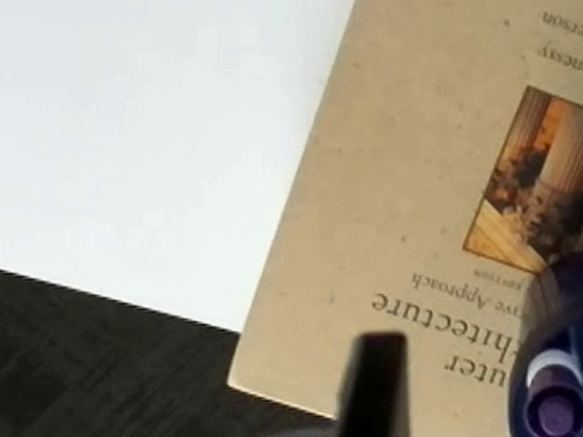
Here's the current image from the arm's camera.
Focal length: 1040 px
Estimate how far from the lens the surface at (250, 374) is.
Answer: 42.2 cm.
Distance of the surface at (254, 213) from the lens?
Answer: 50.2 cm.
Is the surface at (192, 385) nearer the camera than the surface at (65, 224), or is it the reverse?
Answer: The surface at (65, 224).
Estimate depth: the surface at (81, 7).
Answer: 48.5 cm.
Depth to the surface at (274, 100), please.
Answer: 48.4 cm.
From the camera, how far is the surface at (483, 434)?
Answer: 41.5 cm.
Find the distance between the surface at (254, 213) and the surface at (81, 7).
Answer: 11.7 cm.
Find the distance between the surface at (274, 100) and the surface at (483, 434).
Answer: 17.9 cm.
